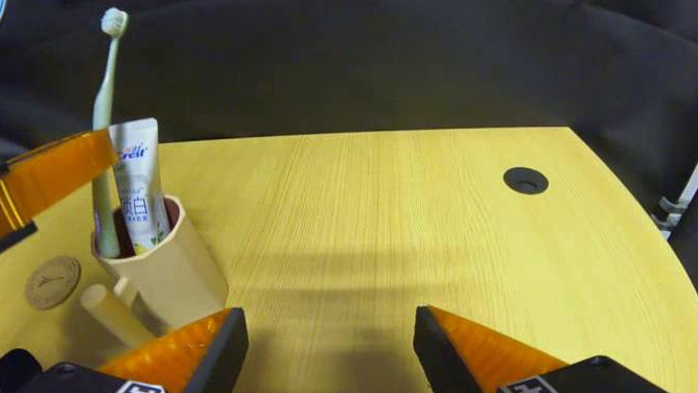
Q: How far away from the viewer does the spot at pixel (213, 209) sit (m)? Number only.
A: 0.363
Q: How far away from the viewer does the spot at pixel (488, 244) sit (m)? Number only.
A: 0.287
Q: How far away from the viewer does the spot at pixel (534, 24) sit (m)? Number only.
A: 0.317
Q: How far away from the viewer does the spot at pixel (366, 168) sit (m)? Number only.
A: 0.404
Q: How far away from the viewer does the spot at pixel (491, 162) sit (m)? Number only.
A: 0.390
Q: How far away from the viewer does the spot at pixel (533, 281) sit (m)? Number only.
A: 0.244
